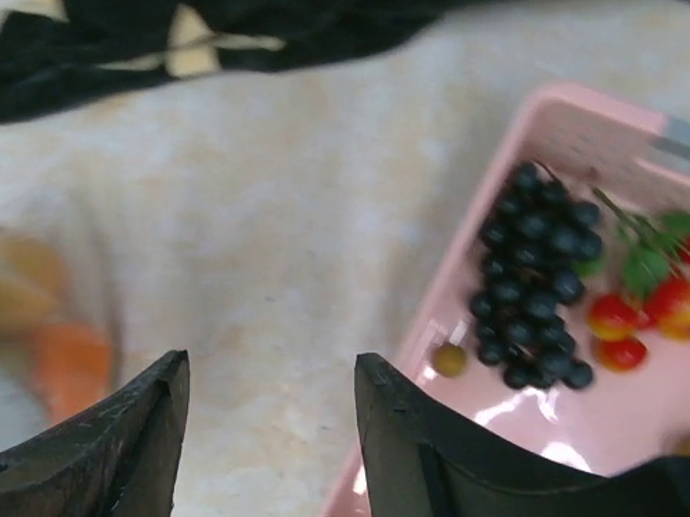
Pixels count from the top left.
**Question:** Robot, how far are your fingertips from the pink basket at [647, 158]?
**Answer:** 0.259 metres

